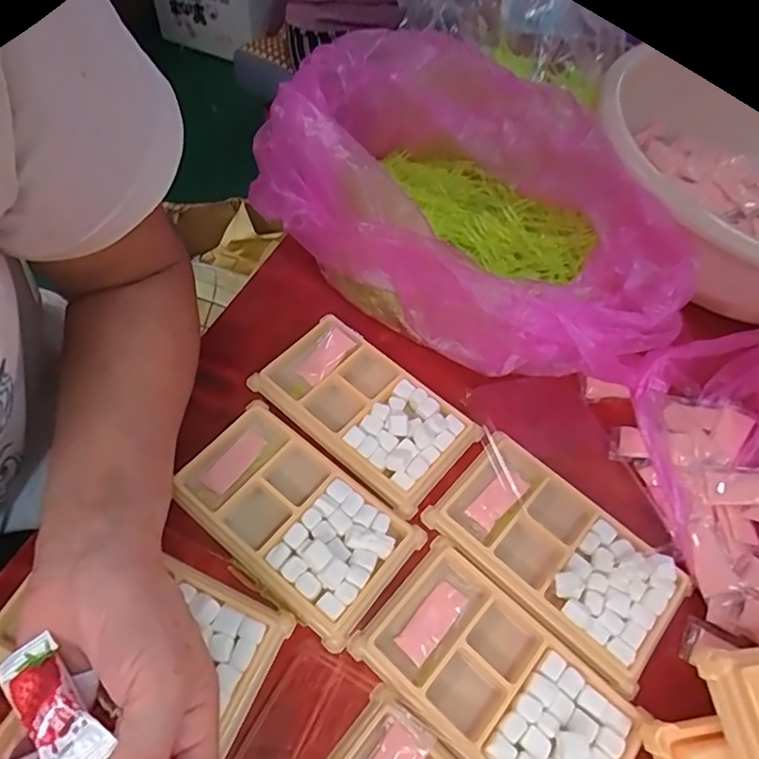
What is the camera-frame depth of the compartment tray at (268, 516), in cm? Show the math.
Edge pixels: (200, 451), (381, 593)
Actual size across the view ≈ 13.2 cm
Size in pixels = √((381 - 200)² + (593 - 451)²) = 230 px
Focal length ≈ 560 px
Depth = focal length × actual size / size in pixels = 560 × 13.2 / 230 = 32.1 cm
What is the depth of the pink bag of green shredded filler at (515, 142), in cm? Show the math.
Edge pixels: (271, 105), (681, 312)
Actual size across the view ≈ 32.4 cm
Size in pixels = √((681 - 271)² + (312 - 105)²) = 459 px
Depth = focal length × actual size / size in pixels = 560 × 32.4 / 459 = 39.5 cm
